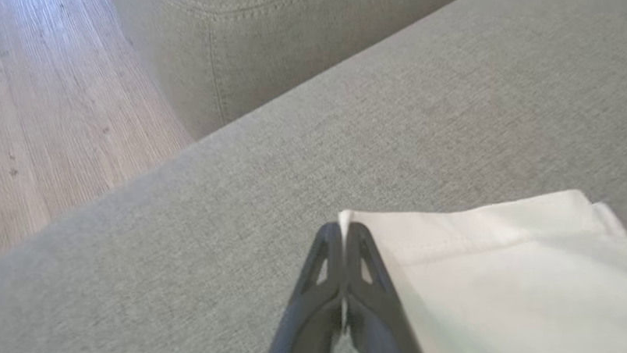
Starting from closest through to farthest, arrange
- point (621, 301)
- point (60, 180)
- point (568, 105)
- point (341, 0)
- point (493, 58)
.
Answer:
point (621, 301), point (568, 105), point (493, 58), point (341, 0), point (60, 180)

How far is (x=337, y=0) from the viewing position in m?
0.30

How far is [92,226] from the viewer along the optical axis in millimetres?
193

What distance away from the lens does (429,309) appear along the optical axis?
131 mm

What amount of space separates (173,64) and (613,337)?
34.1cm

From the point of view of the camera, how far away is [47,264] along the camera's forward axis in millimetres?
185

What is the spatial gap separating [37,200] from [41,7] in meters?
0.45

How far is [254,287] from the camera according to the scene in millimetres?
154

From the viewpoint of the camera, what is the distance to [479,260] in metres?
0.14

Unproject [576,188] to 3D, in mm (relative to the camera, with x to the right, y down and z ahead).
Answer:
(111, 5, 151)

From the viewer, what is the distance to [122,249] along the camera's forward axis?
0.586ft

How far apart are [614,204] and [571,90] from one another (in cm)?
6.3

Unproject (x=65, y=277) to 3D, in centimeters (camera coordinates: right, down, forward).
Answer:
(-11.3, 4.6, 17.7)

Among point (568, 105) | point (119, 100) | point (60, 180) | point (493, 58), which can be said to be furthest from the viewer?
point (119, 100)

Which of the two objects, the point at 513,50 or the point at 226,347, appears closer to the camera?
the point at 226,347

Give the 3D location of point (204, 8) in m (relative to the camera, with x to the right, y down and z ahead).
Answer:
(-0.080, -0.125, 0.296)

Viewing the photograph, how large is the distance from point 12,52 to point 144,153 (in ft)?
1.28

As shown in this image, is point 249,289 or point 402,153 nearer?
point 249,289

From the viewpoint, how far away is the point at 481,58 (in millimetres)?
203

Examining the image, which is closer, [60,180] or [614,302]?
[614,302]

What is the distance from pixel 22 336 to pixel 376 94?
7.81 inches

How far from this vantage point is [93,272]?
0.17 meters

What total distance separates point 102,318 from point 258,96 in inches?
8.45
